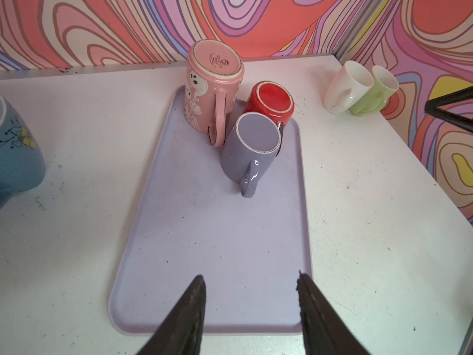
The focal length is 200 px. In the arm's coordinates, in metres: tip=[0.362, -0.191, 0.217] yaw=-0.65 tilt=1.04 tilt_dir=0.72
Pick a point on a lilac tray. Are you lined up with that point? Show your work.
Lilac tray: pixel (213, 233)
Spot straight below the gripper: (201, 298)
Offset right in the image ≈ 0.008 m
Offset up in the image ≈ 0.079 m
Image right, in the arm's axes = (cos(yaw), sin(yaw)) = (cos(-0.65), sin(-0.65)) = (0.796, -0.605)
Image up, in the arm's axes = (-sin(yaw), cos(yaw)) = (0.605, 0.796)
Move = offset right × image right + offset up × image up = 0.008 × (0.796, -0.605) + 0.079 × (0.605, 0.796) = (0.054, 0.058) m
Target = tip + move = (0.362, -0.191) + (0.054, 0.058) = (0.416, -0.133) m
Length of the move = √(0.054² + 0.058²) = 0.079 m
Lined up (within 0.02 m)? 0.079 ≥ 0.02, so no
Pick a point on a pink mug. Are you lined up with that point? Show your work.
Pink mug: pixel (215, 69)
Spot straight below the gripper: (201, 298)
Offset right in the image ≈ -0.026 m, after correcting for the viewing angle (in raw pixels, the point is right of the landing spot)
Offset up in the image ≈ 0.267 m
Image right, in the arm's axes = (cos(yaw), sin(yaw)) = (cos(-0.65), sin(-0.65)) = (0.796, -0.605)
Image up, in the arm's axes = (-sin(yaw), cos(yaw)) = (0.605, 0.796)
Move = offset right × image right + offset up × image up = -0.026 × (0.796, -0.605) + 0.267 × (0.605, 0.796) = (0.141, 0.228) m
Target = tip + move = (0.362, -0.191) + (0.141, 0.228) = (0.503, 0.037) m
Length of the move = √(0.141² + 0.228²) = 0.268 m
Lined up (within 0.02 m)? 0.268 ≥ 0.02, so no
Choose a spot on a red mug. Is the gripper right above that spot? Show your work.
Red mug: pixel (271, 100)
Spot straight below the gripper: (201, 298)
Offset right in the image ≈ 0.075 m
Offset up in the image ≈ 0.275 m
Image right, in the arm's axes = (cos(yaw), sin(yaw)) = (cos(-0.65), sin(-0.65)) = (0.796, -0.605)
Image up, in the arm's axes = (-sin(yaw), cos(yaw)) = (0.605, 0.796)
Move = offset right × image right + offset up × image up = 0.075 × (0.796, -0.605) + 0.275 × (0.605, 0.796) = (0.226, 0.174) m
Target = tip + move = (0.362, -0.191) + (0.226, 0.174) = (0.588, -0.017) m
Length of the move = √(0.226² + 0.174²) = 0.285 m
Lined up (within 0.02 m)? 0.285 ≥ 0.02, so no
